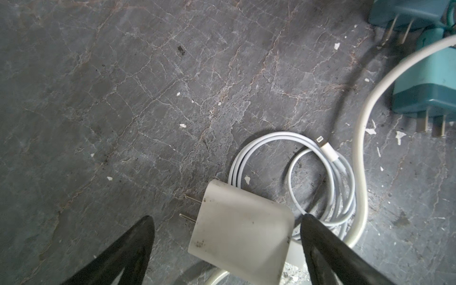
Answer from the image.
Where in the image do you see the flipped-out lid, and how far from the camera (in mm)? flipped-out lid not visible
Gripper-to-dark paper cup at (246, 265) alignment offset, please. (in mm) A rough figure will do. no dark paper cup visible
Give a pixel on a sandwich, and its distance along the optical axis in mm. no sandwich in view
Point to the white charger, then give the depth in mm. (240, 231), 105 mm
